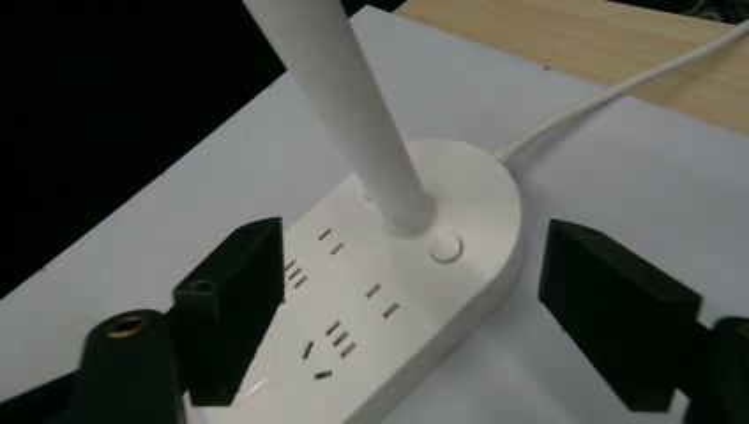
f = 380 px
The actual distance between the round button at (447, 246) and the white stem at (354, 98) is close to 80 mm.
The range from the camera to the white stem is 116 mm.
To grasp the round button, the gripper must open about 14 mm.
